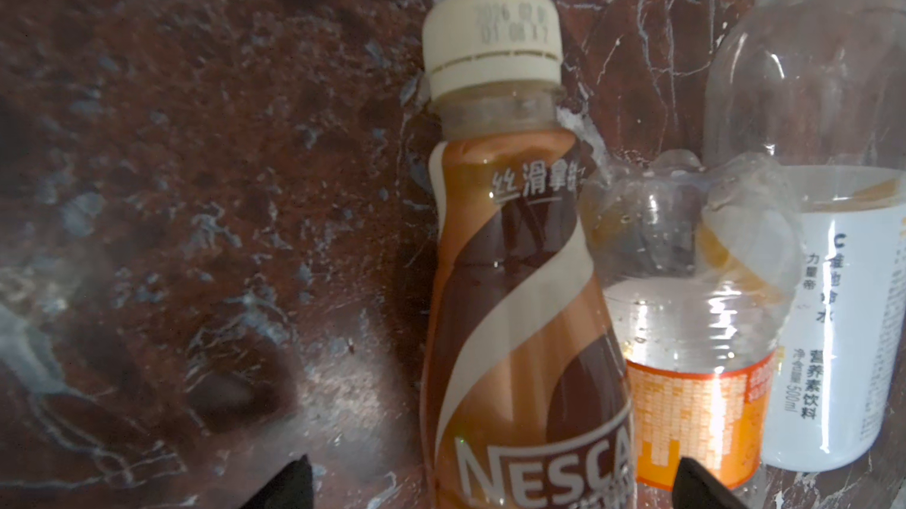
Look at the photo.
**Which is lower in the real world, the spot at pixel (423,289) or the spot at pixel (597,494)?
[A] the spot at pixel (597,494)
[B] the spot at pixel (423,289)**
[B]

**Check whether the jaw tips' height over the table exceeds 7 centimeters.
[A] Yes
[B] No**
[B]

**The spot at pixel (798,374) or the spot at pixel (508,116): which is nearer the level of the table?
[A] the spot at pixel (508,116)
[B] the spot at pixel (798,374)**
[A]

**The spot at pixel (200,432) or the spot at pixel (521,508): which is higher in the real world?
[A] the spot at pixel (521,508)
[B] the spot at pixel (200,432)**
[A]

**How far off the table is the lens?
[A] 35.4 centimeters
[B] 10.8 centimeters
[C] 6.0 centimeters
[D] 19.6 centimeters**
[B]

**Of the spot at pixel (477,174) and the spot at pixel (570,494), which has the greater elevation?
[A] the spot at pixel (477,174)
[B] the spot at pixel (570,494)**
[B]

